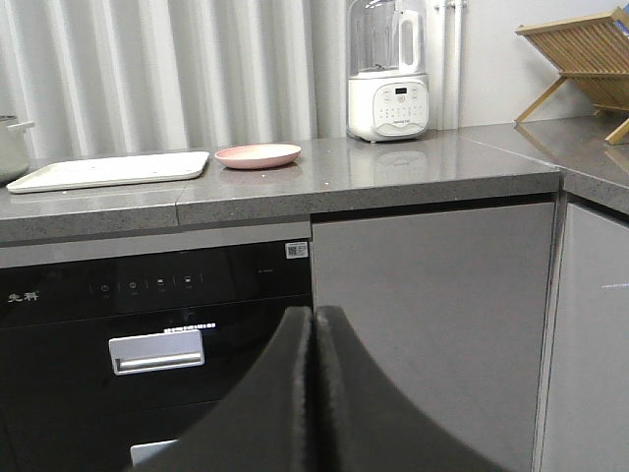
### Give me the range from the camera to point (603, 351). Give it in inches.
About 33.0 inches.

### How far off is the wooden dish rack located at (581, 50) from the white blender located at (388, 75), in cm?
Around 47.8 centimeters, point to point.

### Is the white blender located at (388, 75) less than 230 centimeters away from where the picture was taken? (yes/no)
Yes.

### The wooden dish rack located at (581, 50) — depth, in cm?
About 122.5 centimeters.

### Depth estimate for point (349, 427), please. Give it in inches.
Roughly 2.7 inches from the viewpoint.

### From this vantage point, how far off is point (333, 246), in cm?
About 89.5 centimeters.

